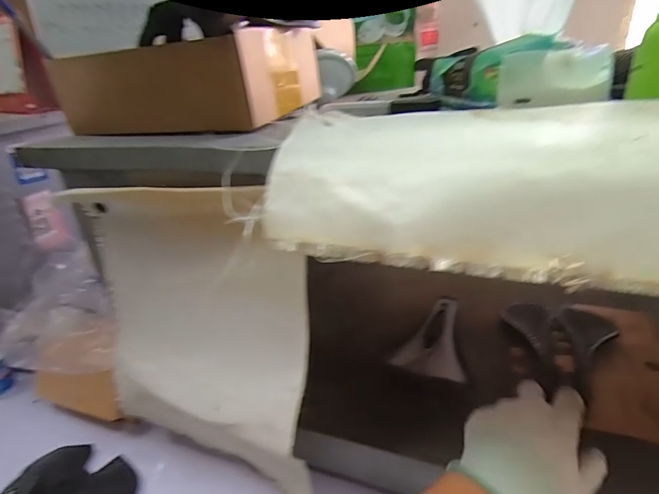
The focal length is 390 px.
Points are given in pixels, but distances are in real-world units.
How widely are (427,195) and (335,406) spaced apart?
0.37 metres

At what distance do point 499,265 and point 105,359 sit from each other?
573 millimetres

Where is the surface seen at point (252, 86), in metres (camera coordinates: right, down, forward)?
(-0.068, -0.142, 0.342)

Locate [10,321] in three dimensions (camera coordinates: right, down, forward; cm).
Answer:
(-43.8, 10.2, 53.0)

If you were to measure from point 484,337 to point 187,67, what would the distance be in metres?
0.52

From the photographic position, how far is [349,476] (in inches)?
19.00

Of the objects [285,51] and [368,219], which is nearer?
[368,219]

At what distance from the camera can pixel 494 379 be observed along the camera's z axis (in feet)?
1.67

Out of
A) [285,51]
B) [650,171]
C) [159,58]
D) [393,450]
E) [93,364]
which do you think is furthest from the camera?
[93,364]

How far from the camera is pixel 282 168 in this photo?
0.27 meters

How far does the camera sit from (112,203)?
0.42m

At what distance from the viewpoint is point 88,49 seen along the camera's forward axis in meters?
0.68

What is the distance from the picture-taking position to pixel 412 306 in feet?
2.09

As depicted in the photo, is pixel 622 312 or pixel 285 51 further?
pixel 622 312

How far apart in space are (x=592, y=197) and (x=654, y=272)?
47 millimetres

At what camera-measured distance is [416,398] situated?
0.52m

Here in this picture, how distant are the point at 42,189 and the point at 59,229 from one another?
0.09 metres

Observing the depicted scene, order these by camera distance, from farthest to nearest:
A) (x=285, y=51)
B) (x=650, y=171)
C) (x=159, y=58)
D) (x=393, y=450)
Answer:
(x=393, y=450), (x=285, y=51), (x=159, y=58), (x=650, y=171)

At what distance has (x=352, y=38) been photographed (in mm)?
563

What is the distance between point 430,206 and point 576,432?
0.26m

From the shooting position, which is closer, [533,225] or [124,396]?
[533,225]

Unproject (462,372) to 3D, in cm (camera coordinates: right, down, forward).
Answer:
(17.7, 16.7, 51.3)

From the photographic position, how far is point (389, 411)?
514 millimetres
